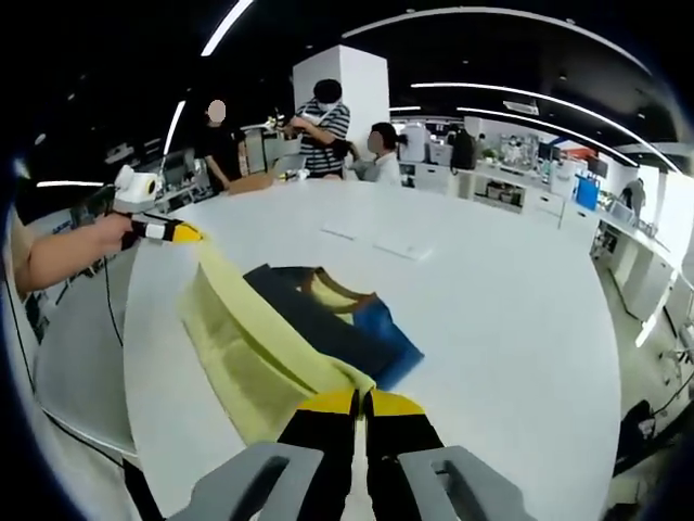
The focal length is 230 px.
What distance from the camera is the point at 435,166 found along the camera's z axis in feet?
6.52

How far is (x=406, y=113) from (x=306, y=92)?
3.46 metres

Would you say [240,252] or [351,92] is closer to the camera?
[240,252]

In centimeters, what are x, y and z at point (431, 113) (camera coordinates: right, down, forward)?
(193.6, -427.6, 452.7)

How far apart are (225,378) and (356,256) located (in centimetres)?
33.1

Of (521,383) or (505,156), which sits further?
(505,156)

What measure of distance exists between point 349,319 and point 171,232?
307 millimetres

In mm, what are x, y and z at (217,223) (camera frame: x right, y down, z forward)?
(-549, -227, 777)

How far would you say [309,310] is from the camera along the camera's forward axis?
0.32 meters

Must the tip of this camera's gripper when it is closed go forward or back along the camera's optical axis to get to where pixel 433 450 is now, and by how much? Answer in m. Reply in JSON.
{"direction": "back", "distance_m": 0.074}

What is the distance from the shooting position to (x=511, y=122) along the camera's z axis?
144.90 inches

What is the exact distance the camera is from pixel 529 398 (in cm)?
17.7

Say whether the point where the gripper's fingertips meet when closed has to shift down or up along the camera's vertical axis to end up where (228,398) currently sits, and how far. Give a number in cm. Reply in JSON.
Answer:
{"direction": "down", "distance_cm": 6.9}

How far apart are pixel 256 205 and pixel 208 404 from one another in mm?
916

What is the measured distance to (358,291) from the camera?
36.5 centimetres

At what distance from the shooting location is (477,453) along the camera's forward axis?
0.474 ft

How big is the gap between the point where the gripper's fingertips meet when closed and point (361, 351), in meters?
0.13

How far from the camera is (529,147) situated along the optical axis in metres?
3.56

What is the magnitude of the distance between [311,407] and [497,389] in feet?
0.72

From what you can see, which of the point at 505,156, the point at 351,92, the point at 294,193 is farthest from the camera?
the point at 505,156

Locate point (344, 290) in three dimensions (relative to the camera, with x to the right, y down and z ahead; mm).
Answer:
(-18, 16, 363)

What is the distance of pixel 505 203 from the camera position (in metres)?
3.60

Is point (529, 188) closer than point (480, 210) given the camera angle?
No

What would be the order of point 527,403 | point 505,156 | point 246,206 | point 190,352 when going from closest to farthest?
point 527,403 → point 190,352 → point 246,206 → point 505,156

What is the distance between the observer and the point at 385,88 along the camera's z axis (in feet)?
8.25

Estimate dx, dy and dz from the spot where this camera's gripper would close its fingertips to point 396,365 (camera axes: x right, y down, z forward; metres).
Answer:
(0.033, 0.038, 0.109)

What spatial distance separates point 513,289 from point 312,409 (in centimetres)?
40.0
